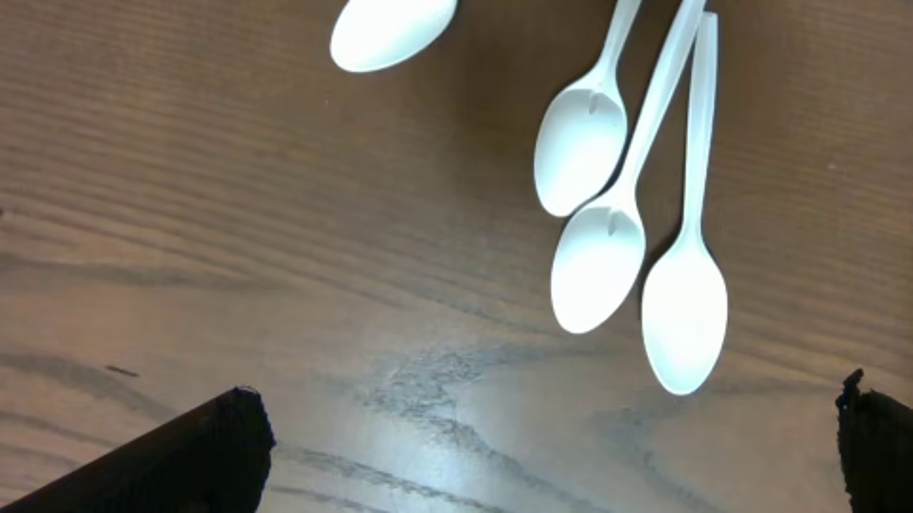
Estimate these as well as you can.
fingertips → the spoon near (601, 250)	17.8 cm
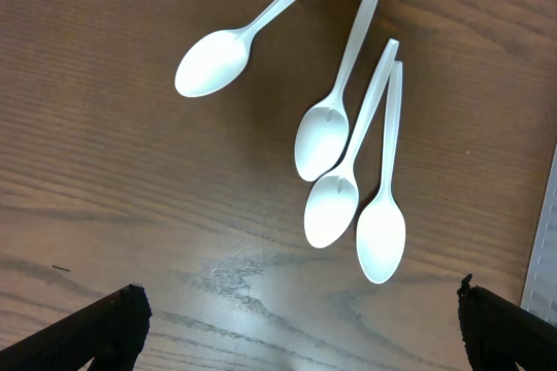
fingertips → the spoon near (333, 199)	16.4 cm
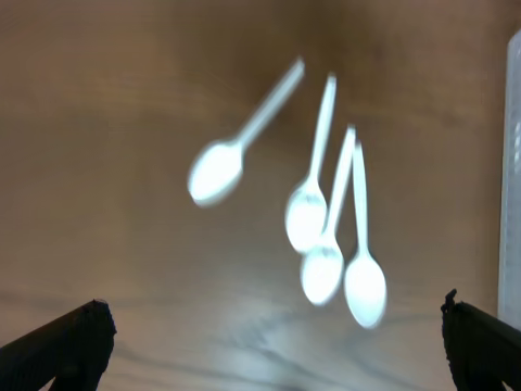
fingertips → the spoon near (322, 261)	24.7 cm
